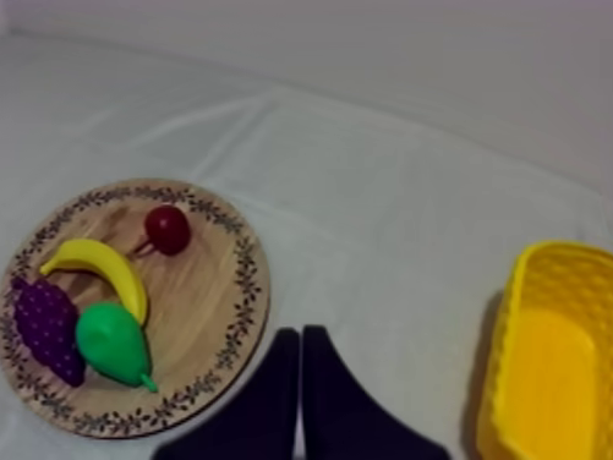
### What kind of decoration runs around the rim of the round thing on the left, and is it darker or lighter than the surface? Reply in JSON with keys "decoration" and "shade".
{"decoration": "leafy vine border", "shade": "darker"}

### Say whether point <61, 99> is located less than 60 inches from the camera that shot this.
Yes.

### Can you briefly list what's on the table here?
Toy grapes, banana, pear, red fruit, round board, yellow basket

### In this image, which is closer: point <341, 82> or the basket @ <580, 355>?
basket @ <580, 355>

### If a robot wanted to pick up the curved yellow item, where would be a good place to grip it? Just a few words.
Gently across its middle

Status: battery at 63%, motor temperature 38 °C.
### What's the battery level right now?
The battery is at 63%.

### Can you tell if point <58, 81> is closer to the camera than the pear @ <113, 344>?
No.

